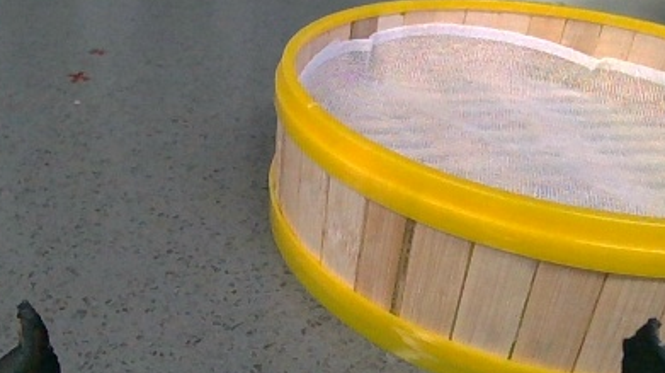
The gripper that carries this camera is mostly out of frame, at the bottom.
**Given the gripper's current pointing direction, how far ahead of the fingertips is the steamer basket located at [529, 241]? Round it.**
Around 0.07 meters.

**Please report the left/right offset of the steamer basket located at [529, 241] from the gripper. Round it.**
Right: 0.06 meters.

